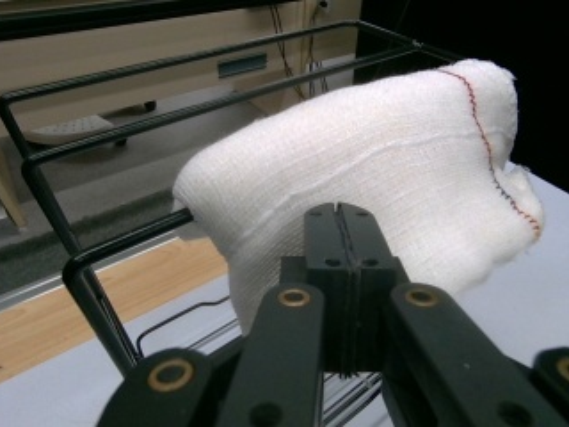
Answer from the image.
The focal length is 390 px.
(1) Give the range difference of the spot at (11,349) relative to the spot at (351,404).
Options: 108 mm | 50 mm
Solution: 50 mm
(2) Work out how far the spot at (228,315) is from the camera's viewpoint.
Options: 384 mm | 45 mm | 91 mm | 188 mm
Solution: 384 mm
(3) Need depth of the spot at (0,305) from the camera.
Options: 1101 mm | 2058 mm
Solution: 1101 mm
